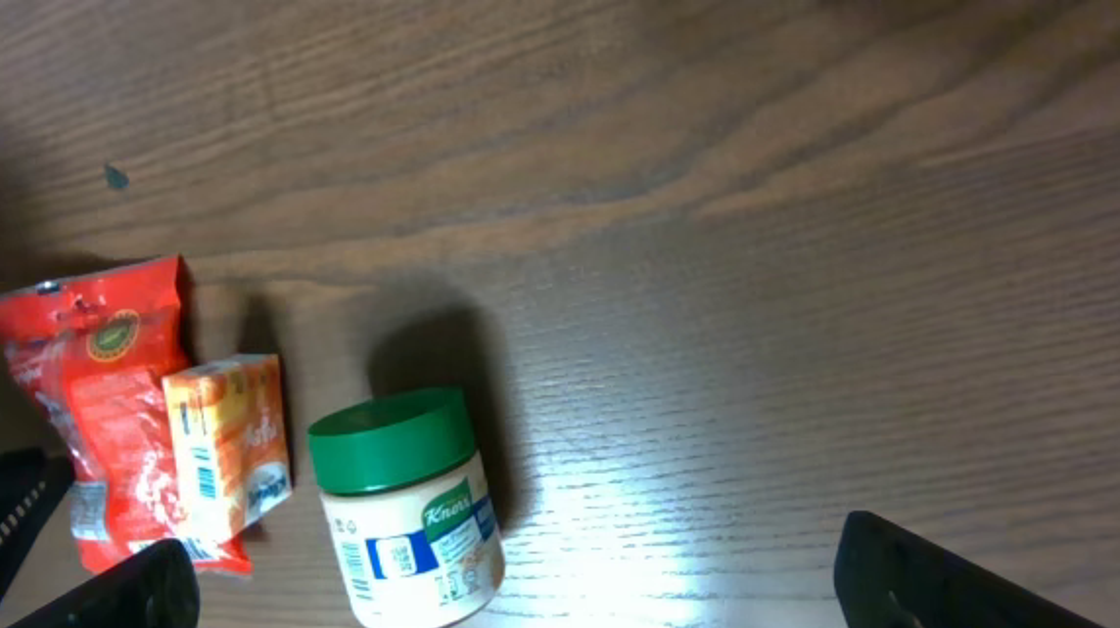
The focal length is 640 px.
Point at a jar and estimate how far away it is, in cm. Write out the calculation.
Location: (398, 468)
Endpoints: (331, 532), (485, 494)
Apparent size = sqrt((485 - 331)^2 + (532 - 494)^2) = 159 px
Real size ≈ 6.0 cm
Depth = focal length * real size / apparent size = 640 * 6.0 / 159 = 24.2 cm
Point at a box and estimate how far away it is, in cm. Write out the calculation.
Location: (224, 394)
Endpoints: (174, 454), (285, 442)
Apparent size = sqrt((285 - 174)^2 + (454 - 442)^2) = 112 px
Real size ≈ 4.9 cm
Depth = focal length * real size / apparent size = 640 * 4.9 / 112 = 28.0 cm
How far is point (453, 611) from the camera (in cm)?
23.7
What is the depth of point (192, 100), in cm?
29.3
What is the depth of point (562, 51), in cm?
24.4
